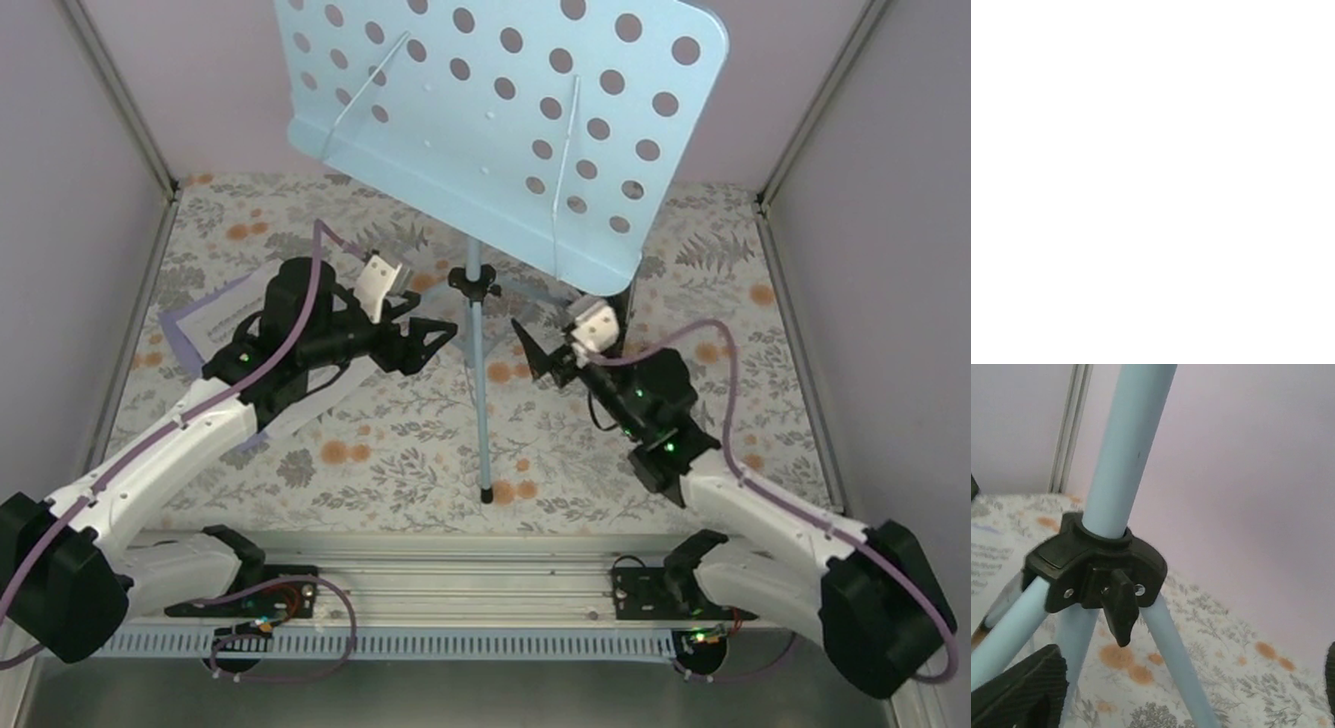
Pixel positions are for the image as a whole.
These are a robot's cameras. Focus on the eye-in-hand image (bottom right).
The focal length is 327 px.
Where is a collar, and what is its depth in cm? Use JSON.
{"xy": [1096, 572], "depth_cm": 12.9}
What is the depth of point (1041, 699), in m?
0.082
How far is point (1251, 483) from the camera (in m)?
0.567
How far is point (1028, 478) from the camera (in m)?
0.780
